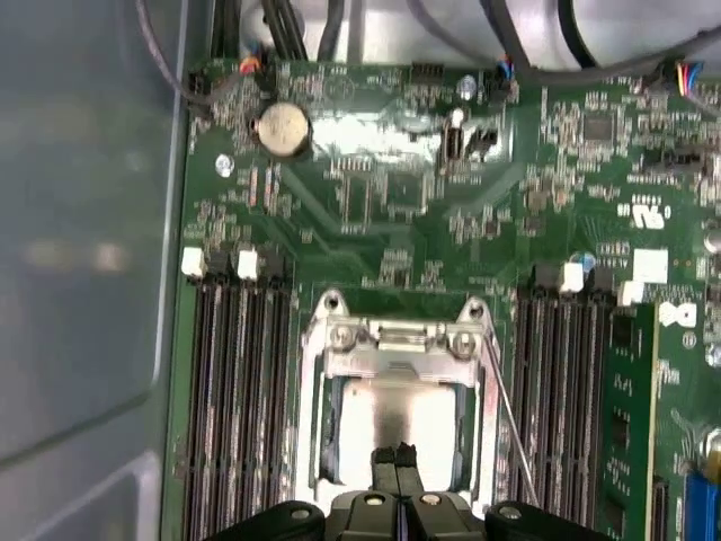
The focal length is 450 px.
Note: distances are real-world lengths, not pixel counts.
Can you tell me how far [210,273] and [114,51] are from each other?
76 millimetres

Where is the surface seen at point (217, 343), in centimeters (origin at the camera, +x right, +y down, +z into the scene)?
(-5.5, 2.6, 17.3)

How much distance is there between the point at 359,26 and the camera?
19.3cm

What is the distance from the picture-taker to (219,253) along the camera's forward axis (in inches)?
6.33

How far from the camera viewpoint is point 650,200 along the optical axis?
171 mm

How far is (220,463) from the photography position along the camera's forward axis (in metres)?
0.17

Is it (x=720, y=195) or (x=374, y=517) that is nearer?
(x=374, y=517)

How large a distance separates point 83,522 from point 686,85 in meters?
0.25

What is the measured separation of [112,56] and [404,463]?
154 mm

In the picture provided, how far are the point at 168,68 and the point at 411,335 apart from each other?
12.7 cm

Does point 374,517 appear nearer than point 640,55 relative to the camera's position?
Yes

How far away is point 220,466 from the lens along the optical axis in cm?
17.3

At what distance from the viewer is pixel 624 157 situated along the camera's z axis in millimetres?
172

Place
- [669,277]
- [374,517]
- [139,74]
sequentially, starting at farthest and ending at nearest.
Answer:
1. [669,277]
2. [139,74]
3. [374,517]

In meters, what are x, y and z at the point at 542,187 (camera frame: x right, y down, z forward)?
(0.071, -0.035, 0.173)

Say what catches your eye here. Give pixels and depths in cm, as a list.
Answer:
- thin locking lever (514, 424): 16.9 cm
- cpu cover (395, 358): 16.7 cm

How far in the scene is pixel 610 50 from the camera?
0.613 ft

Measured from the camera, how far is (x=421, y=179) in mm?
175
